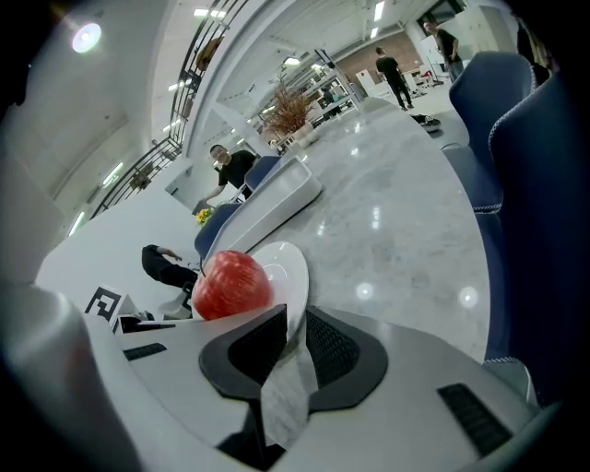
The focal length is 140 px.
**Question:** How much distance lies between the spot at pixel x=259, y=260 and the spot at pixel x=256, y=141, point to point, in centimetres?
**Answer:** 319.1

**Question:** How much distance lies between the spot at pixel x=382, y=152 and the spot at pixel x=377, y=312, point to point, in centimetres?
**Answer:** 22.3

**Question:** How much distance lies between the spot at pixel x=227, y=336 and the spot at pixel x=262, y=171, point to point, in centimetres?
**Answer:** 89.5

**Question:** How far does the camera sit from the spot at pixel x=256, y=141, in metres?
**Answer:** 2.518

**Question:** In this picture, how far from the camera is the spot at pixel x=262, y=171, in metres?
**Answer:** 0.804

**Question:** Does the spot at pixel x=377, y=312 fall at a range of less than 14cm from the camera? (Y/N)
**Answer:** Y

